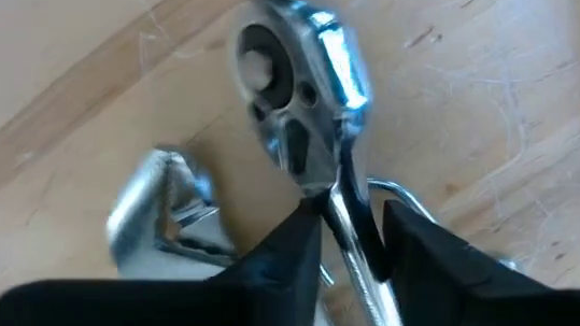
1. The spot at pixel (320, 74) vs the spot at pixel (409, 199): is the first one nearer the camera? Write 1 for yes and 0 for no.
1
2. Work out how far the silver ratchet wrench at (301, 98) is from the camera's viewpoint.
91 millimetres
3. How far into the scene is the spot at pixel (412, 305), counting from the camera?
77 millimetres
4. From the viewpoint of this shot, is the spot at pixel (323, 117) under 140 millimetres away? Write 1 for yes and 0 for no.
1
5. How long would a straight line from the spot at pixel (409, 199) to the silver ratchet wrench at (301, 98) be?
50 millimetres
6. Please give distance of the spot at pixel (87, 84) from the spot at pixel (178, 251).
60 millimetres
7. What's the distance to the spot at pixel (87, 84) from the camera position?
112 millimetres
